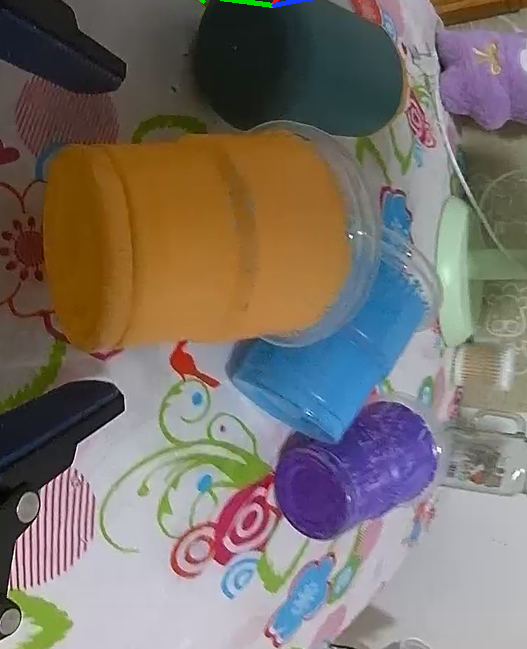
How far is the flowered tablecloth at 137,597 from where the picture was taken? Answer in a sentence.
The scene depth at the flowered tablecloth at 137,597 is 16.4 centimeters.
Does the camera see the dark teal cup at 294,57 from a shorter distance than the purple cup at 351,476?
Yes
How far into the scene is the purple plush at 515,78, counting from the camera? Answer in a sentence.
The scene depth at the purple plush at 515,78 is 39.8 centimeters.
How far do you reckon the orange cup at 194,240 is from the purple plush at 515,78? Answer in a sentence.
Going straight from the orange cup at 194,240 to the purple plush at 515,78 covers 50.9 centimeters.
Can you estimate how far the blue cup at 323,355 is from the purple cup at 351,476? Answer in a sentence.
The distance of the purple cup at 351,476 from the blue cup at 323,355 is about 7.5 centimeters.
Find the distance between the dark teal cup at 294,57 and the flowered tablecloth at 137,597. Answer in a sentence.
The segment joining the dark teal cup at 294,57 and the flowered tablecloth at 137,597 has a length of 23.0 centimeters.
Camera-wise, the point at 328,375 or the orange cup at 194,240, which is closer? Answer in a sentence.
In the comparison between the point at 328,375 and the orange cup at 194,240, the closer to the camera is the orange cup at 194,240.
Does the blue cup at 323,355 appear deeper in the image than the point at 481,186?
No
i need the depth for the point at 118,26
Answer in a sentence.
In camera coordinates, the point at 118,26 has a depth of 12.7 centimeters.
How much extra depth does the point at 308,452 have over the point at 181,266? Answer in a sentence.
Subtracting the depth of the point at 181,266 from that of the point at 308,452 gives 11.7 centimeters.
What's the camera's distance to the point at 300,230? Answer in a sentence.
The scene depth at the point at 300,230 is 11.3 centimeters.
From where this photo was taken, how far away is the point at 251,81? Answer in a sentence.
From the look of it, the point at 251,81 is 14.3 centimeters from the camera.
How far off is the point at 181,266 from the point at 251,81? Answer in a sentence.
The point at 181,266 lies at a distance from the point at 251,81 of about 8.9 centimeters.
